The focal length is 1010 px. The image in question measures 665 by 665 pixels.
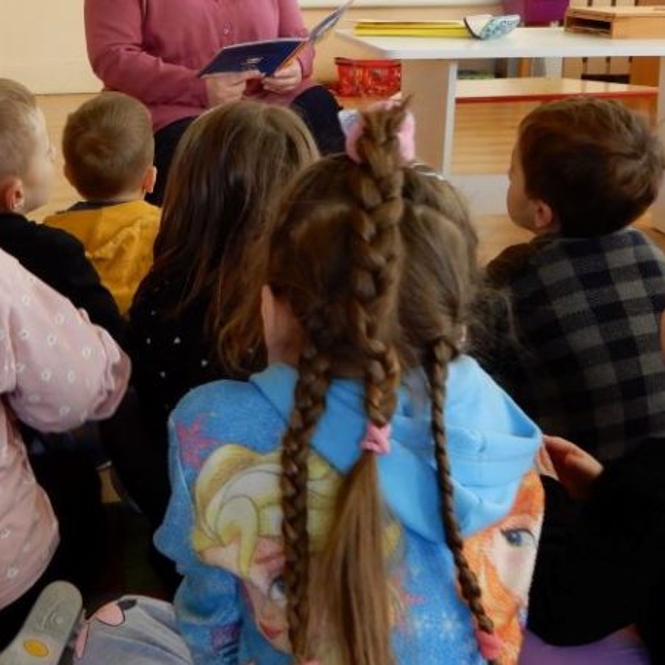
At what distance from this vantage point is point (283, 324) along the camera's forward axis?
758mm

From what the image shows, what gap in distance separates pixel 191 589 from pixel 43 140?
927mm

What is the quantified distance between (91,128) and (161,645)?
3.15 ft

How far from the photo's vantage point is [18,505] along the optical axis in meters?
1.22

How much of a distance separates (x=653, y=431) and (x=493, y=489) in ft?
2.32

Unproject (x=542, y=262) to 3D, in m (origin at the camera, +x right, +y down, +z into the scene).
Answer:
(0.28, -0.10, 1.38)

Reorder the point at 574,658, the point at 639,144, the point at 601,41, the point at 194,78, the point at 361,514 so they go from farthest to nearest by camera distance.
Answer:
1. the point at 601,41
2. the point at 194,78
3. the point at 639,144
4. the point at 574,658
5. the point at 361,514

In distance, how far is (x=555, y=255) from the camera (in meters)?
1.38

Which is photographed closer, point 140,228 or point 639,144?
point 639,144

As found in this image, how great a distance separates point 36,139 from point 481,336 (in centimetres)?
85

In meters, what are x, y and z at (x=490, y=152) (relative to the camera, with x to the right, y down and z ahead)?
(0.68, -0.77, 4.32)

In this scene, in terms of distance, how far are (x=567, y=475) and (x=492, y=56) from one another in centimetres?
169

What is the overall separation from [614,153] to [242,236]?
21.8 inches

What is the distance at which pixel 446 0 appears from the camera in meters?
6.08

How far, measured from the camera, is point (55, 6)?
19.0 feet

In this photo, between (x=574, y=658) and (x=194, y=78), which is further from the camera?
(x=194, y=78)

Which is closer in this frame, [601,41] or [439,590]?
[439,590]

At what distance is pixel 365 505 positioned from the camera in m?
0.67

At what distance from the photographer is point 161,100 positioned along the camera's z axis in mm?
2331

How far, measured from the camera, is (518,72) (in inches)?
229

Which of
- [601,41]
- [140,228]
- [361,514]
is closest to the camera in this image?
[361,514]

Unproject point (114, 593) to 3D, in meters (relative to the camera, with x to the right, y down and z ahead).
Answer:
(-0.32, 0.38, 1.47)

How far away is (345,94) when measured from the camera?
5.65m
